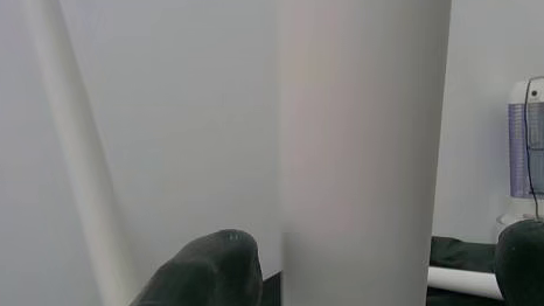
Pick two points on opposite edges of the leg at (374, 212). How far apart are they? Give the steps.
True size ≈ 3.3 cm
Edges: (281, 210), (432, 214)
Size in the image = √((432 - 281)² + (214 - 210)²) = 151 px
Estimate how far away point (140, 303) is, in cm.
6.5
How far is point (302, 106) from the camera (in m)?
0.093
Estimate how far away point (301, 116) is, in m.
0.093
